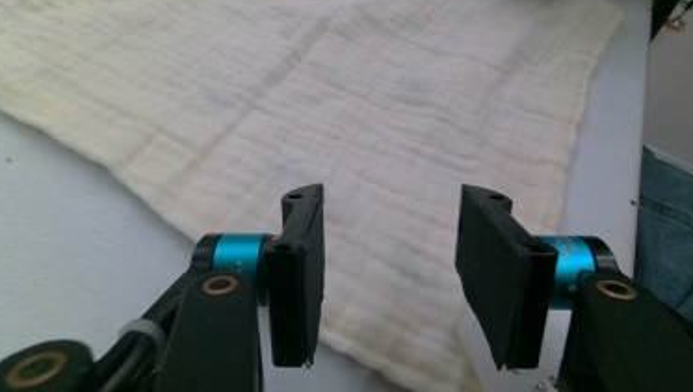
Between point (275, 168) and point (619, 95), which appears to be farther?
point (619, 95)

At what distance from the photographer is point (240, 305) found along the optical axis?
2.49 inches

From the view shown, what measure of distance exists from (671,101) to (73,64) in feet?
4.210

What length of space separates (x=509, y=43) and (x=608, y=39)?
7.3 cm

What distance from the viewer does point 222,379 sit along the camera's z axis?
0.049 metres

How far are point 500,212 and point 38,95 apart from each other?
0.190m

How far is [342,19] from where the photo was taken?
0.766ft

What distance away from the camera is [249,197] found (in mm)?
153

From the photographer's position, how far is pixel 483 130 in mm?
190

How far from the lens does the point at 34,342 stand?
0.116 m

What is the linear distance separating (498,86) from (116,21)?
0.662 feet

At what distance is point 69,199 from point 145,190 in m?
0.025

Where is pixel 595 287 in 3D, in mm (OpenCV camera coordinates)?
(43, 16, 68)

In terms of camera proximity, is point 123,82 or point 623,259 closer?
point 623,259

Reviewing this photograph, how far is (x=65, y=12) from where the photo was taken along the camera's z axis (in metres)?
0.209

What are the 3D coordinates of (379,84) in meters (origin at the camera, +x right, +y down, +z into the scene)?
(0.017, -0.056, 0.202)

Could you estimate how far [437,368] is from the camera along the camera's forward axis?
12.4cm

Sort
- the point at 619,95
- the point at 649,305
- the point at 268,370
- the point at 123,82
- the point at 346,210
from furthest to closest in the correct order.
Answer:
the point at 619,95 > the point at 123,82 > the point at 346,210 > the point at 268,370 > the point at 649,305

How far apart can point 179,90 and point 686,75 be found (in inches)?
48.69

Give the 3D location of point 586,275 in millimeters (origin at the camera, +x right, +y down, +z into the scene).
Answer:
(43, 14, 72)

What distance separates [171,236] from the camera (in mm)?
140

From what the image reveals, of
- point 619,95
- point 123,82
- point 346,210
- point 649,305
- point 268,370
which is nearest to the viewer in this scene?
point 649,305
